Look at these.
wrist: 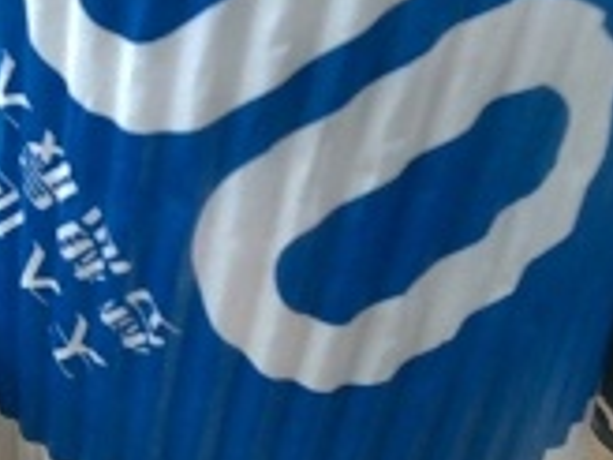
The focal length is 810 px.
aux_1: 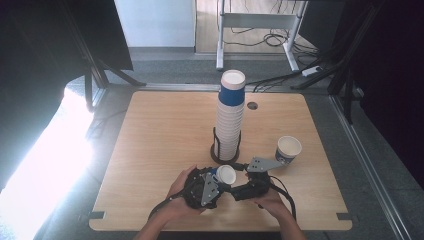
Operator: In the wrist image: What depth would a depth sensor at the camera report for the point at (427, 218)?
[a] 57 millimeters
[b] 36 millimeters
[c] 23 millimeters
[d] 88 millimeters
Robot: a
